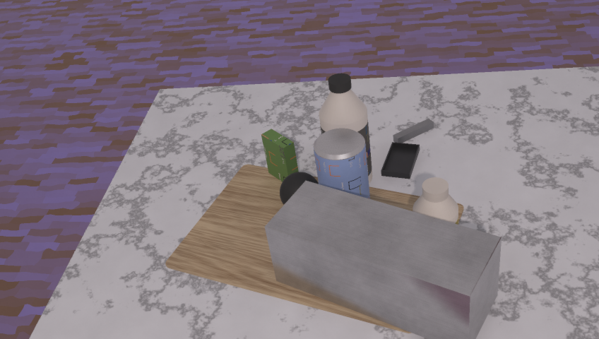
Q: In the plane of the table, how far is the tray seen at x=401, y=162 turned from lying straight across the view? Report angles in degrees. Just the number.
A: 71
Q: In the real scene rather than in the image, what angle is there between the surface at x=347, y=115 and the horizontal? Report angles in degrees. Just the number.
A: 59
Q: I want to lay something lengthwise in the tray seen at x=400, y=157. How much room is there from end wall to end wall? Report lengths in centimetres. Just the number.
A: 7
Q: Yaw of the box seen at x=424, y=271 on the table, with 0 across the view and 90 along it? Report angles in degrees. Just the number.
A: 32
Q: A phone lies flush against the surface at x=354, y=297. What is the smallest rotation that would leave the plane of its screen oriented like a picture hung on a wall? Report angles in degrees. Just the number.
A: 0
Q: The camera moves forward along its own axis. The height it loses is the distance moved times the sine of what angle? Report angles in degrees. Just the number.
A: 37
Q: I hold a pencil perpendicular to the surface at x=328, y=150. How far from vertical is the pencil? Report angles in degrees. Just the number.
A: 2
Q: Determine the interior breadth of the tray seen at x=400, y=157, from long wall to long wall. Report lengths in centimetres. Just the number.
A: 4
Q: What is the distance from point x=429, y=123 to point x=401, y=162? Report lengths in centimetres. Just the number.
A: 9
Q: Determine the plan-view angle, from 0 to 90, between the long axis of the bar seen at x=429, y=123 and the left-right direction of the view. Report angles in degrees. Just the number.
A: 30
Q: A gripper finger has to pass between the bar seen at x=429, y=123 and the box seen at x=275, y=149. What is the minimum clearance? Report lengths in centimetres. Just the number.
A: 17
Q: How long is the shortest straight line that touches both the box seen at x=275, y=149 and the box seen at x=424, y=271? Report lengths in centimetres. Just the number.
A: 11
